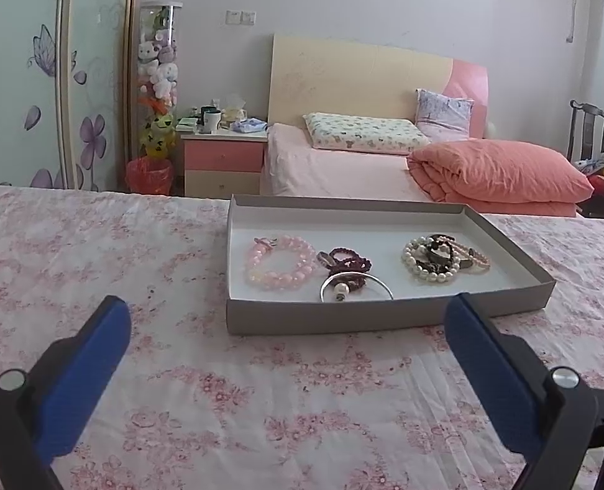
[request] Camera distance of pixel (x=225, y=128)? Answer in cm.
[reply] about 204.3cm
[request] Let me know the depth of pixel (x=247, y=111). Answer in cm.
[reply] about 211.6cm
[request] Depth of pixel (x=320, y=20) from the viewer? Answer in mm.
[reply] about 2018mm
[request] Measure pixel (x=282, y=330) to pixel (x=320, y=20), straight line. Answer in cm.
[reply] about 222.9cm
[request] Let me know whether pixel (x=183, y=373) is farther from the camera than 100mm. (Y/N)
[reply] Y
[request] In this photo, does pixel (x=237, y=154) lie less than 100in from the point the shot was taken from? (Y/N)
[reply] Y
